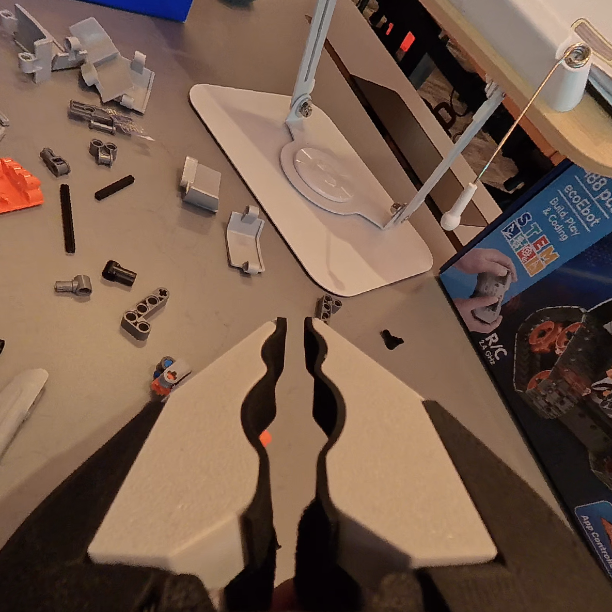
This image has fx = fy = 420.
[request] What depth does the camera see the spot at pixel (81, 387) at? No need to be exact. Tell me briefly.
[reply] The depth of the spot at pixel (81, 387) is 0.18 m.
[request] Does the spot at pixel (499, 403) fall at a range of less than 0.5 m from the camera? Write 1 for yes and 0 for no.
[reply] 1
